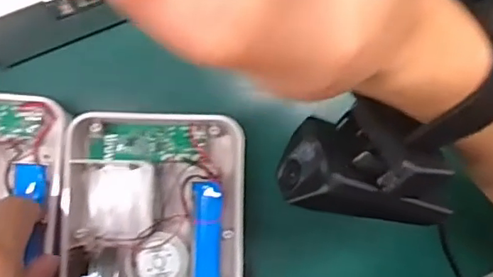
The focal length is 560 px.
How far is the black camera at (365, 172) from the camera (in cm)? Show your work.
Edges: (282, 152), (450, 178)
Real span ≈ 6.4 cm
Apparent span = sqrt((450 - 282)^2 + (178 - 152)^2) = 170 px
Depth = focal length * real span / apparent span = 560 * 6.4 / 170 = 21.1 cm
